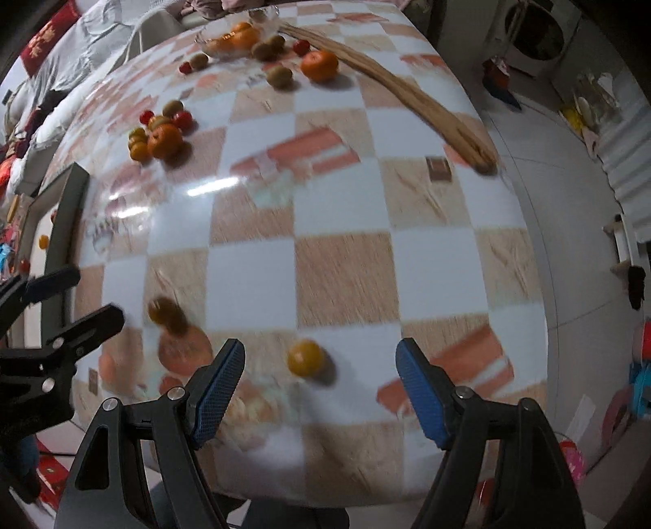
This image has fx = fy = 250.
**How far away from the viewer does point (210, 457) sit? Roughly is fine.**
137 mm.

**I wonder if point (132, 146) is further away from the camera than the yellow tomato at (306, 357).**
Yes.

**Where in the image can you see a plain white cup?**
Plain white cup not found.

